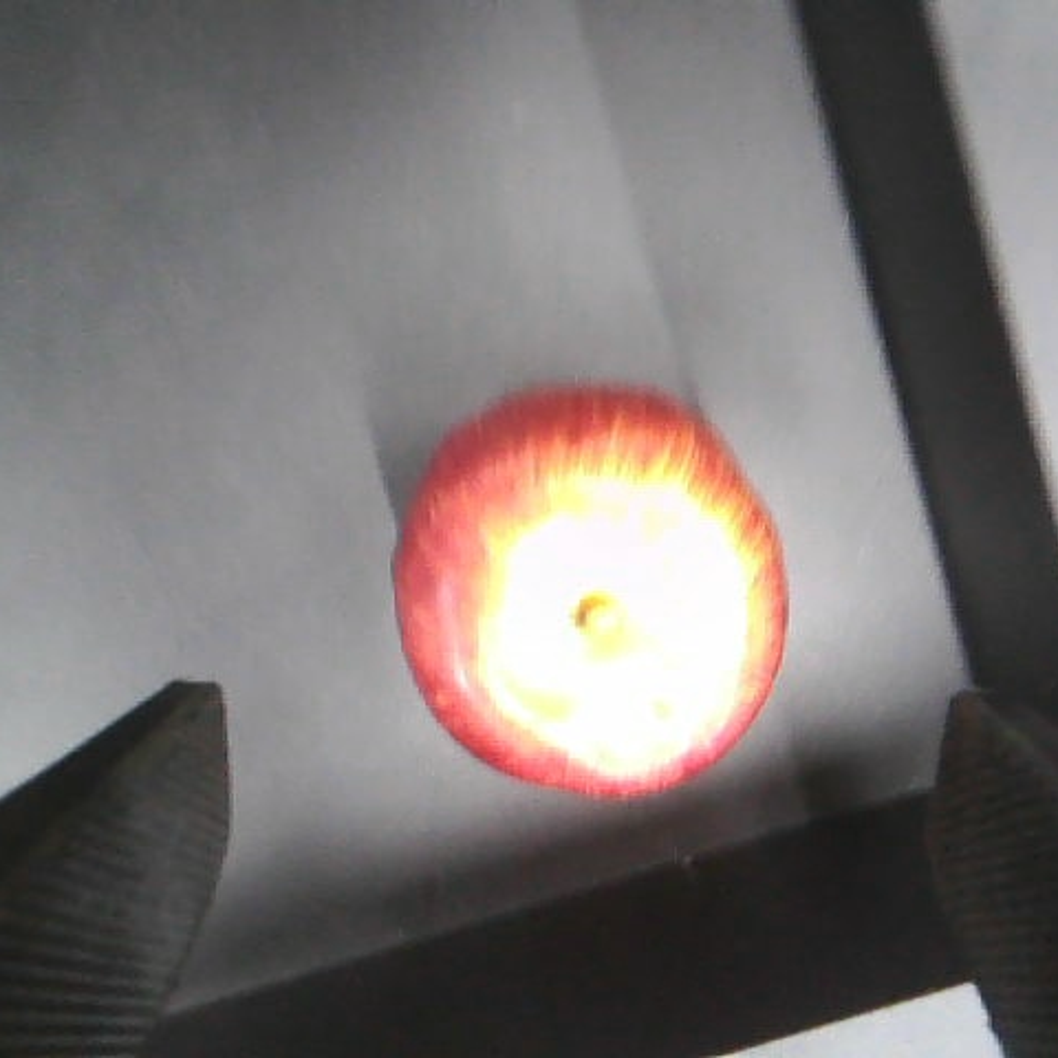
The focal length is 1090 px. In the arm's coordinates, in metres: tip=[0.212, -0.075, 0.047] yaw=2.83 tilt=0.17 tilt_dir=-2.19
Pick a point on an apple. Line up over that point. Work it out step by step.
Apple: pixel (589, 560)
Going straight down, the gripper lands at: (569, 583)
Offset right in the image ≈ 0.003 m
Offset up in the image ≈ 0.004 m
Image right, in the arm's axes = (cos(yaw), sin(yaw)) = (cos(2.83), sin(2.83)) = (-0.952, 0.307)
Image up, in the arm's axes = (-sin(yaw), cos(yaw)) = (-0.307, -0.952)
Move = offset right · image right + offset up · image up = 0.003 · (-0.952, 0.307) + 0.004 · (-0.307, -0.952) = (-0.004, -0.003) m
New position = tip + move = (0.212, -0.075) + (-0.004, -0.003) = (0.208, -0.078) m
Length of the move = √((-0.004)² + (-0.003)²) = 0.005 m
Already lined up (within 0.02 m)? 0.005 < 0.02, so yes
